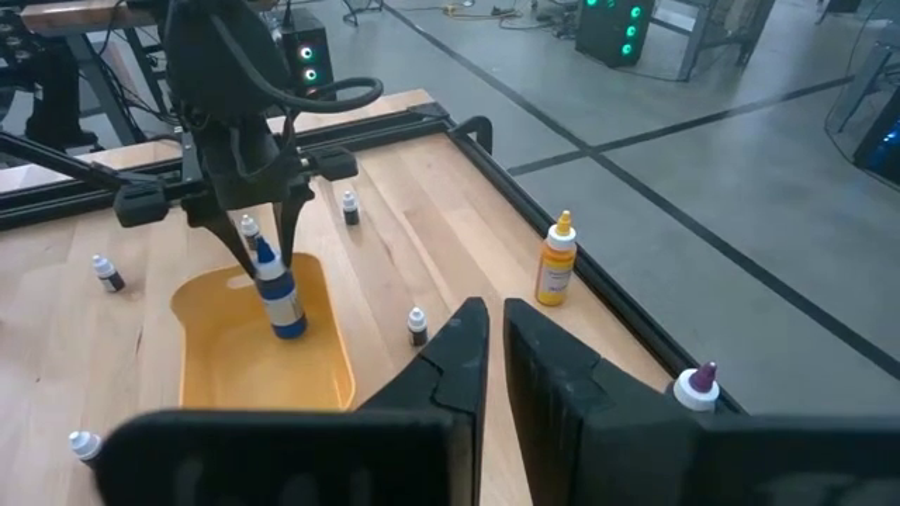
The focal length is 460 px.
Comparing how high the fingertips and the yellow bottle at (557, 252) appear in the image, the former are lower.
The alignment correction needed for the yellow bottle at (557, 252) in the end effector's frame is 10.1 cm to the right and 10.8 cm down.
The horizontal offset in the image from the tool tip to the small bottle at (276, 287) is 16.8 cm to the left.
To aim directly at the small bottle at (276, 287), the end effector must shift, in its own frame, down.
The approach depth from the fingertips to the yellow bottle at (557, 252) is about 34.0 cm.
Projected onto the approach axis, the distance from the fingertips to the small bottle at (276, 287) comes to 28.5 cm.
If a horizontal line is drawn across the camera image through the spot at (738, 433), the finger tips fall above it.
